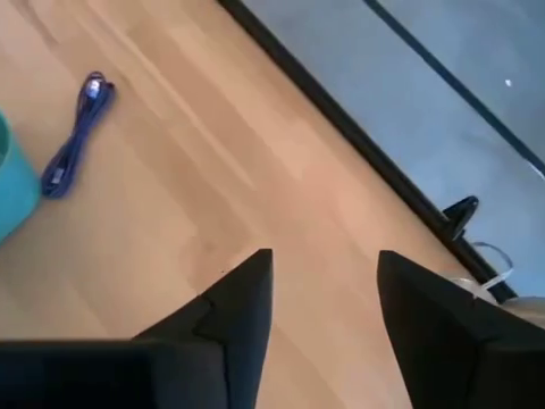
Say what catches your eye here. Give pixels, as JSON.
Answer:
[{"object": "purple cable", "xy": [77, 135]}]

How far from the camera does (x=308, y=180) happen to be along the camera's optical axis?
0.50 m

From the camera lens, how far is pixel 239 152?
493mm

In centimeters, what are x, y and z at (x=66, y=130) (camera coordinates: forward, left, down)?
(46.5, 25.1, -9.1)

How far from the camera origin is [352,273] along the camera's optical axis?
464mm

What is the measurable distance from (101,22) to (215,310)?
0.58 meters

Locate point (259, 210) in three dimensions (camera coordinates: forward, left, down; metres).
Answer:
(0.472, 0.016, 0.008)

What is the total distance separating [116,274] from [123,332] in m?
0.06

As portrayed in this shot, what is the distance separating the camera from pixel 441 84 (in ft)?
5.52

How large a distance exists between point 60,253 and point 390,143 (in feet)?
4.45

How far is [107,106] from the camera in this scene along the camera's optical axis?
480mm

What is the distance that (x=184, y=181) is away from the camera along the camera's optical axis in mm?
468

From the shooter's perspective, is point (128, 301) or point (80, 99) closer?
point (128, 301)

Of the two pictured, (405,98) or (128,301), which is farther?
(405,98)

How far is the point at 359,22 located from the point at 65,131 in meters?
1.63

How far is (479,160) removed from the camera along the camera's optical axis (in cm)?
157.7

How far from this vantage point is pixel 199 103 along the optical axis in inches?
19.98

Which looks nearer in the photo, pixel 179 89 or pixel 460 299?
pixel 460 299
